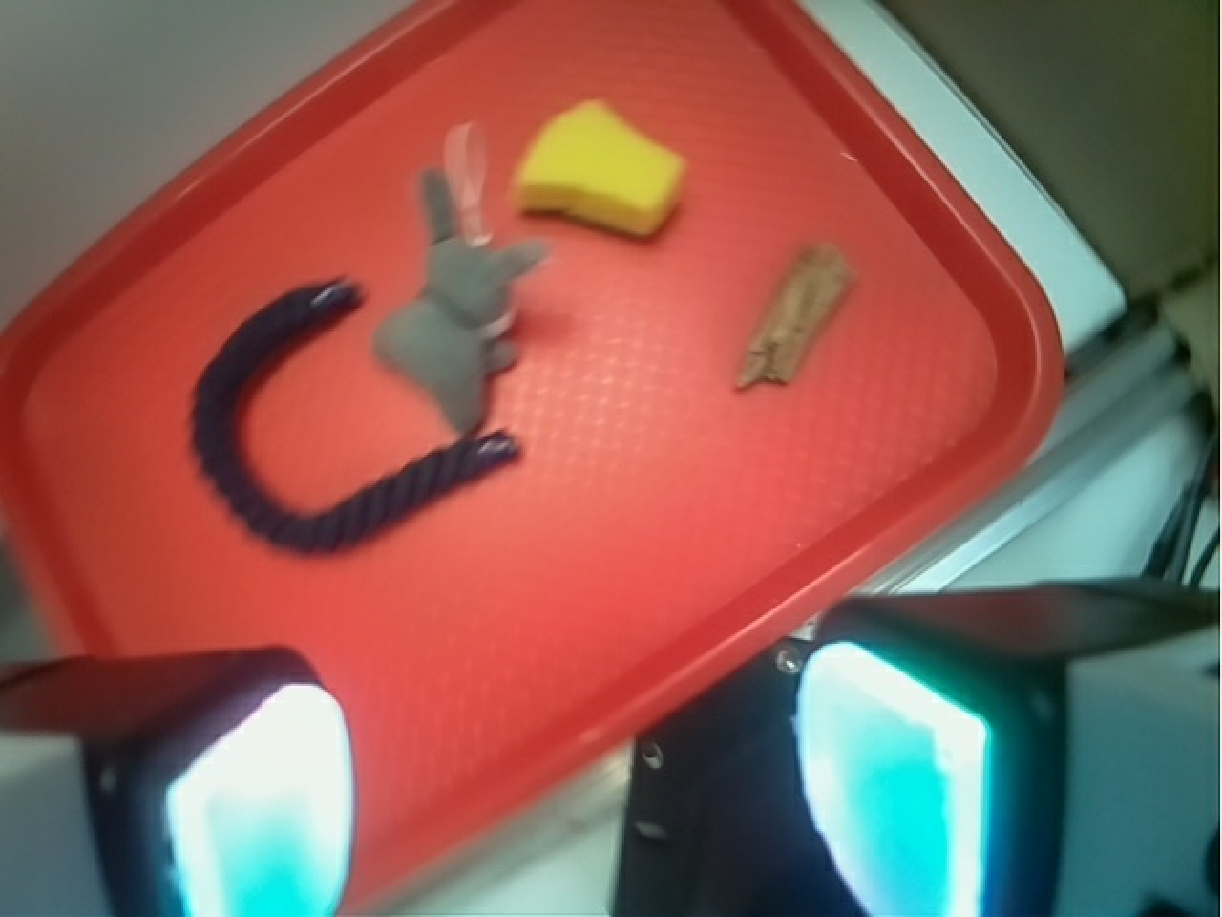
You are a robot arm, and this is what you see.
how wide the yellow sponge is in cm? Round it.
4 centimetres
Measure the straight-line distance from the grey plush mouse @ (447,342) to the yellow sponge @ (592,167). [cm] Round it.
9 centimetres
Work out how long the yellow sponge is. [cm] Round it.
6 centimetres
How much distance separates the camera from the grey plush mouse in cm? Round it.
23 centimetres
